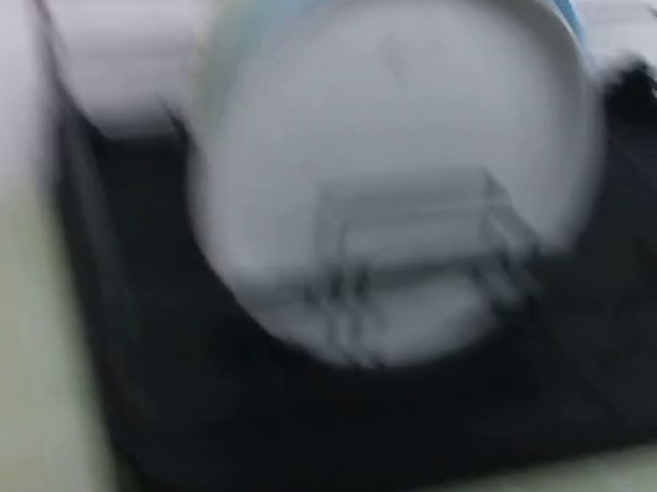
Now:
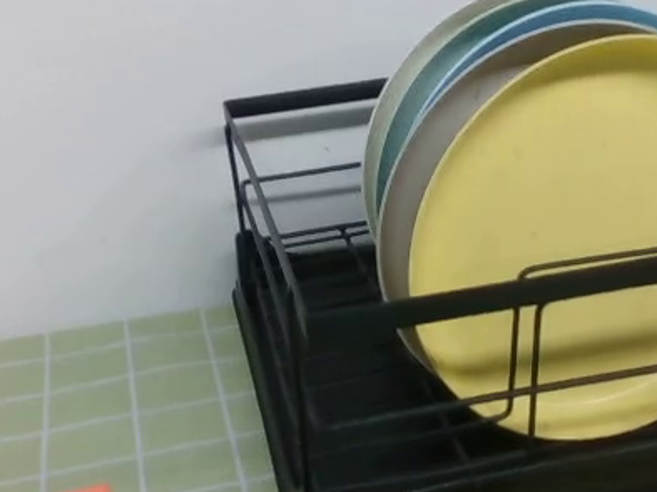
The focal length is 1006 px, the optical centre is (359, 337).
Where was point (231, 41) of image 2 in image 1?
out of view
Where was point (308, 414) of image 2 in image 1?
[138, 392]
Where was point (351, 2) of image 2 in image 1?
out of view
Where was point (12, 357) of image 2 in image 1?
out of view
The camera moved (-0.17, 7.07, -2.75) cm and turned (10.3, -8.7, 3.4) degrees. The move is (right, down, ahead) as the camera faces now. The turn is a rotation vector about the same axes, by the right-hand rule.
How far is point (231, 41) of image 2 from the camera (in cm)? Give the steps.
Same point in image 1: out of view, so can't triangulate
Depth ≈ 66.5 cm
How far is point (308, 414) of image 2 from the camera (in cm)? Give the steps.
Same point in image 1: (138, 392)
Lens distortion: small
With the camera's turn undone = (138, 392) rotated by (-10.3, 8.7, -3.4) degrees = (300, 583)
Shift in y = 583 − 414 = 169 px
Pixels from centre = 583 − 337 = 246 px
Depth = (focal length × move down − pixels from centre × move ahead) ÷ shift = (1006 × 7.07 − 246 × (-2.75)) ÷ 169 = (7112.42 − (-676.5)) ÷ 169 = 7788.92 ÷ 169 = 46.1 cm
